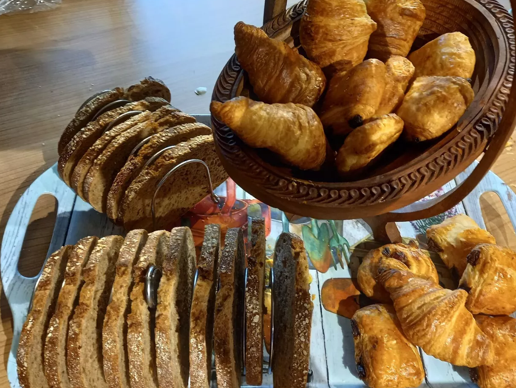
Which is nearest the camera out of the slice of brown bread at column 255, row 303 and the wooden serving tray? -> Should be the slice of brown bread.
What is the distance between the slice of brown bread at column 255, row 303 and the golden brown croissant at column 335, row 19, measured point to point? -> I'd say 21.5 cm.
